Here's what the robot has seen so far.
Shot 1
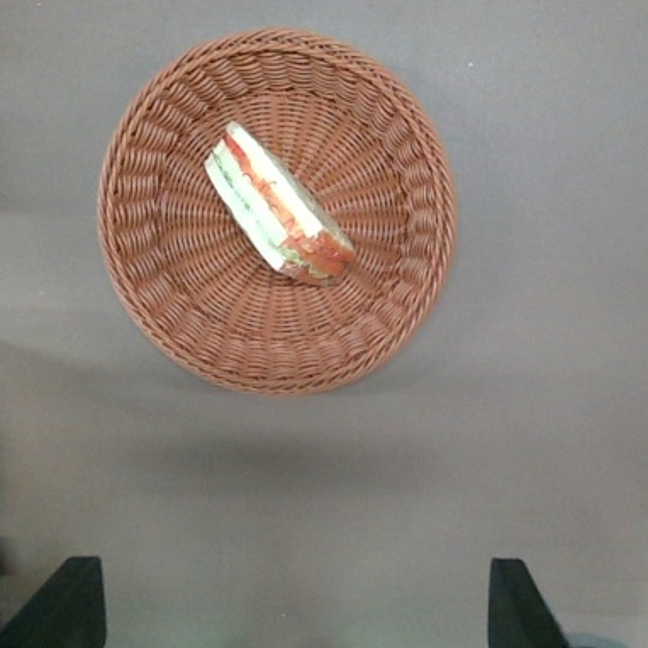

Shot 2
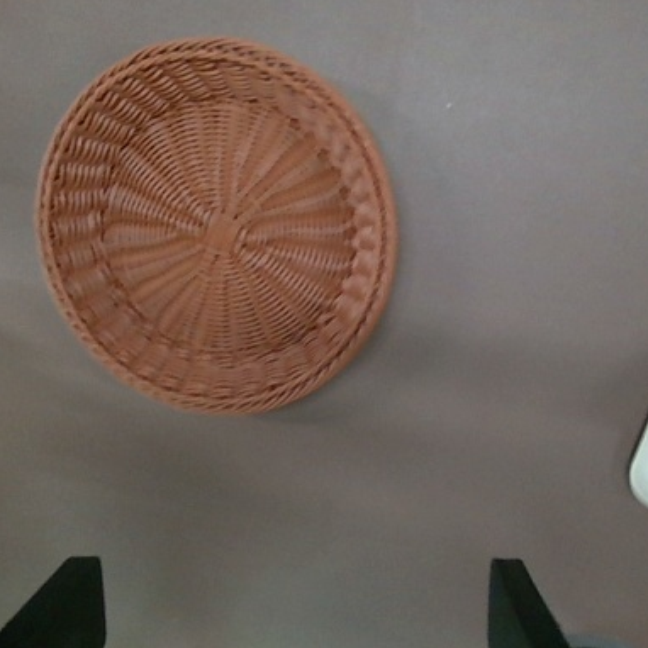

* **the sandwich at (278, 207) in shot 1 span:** 147 mm
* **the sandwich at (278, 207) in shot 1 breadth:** 56 mm
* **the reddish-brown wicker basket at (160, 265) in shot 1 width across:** 289 mm
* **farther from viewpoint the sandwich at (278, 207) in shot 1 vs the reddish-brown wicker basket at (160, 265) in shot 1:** the reddish-brown wicker basket
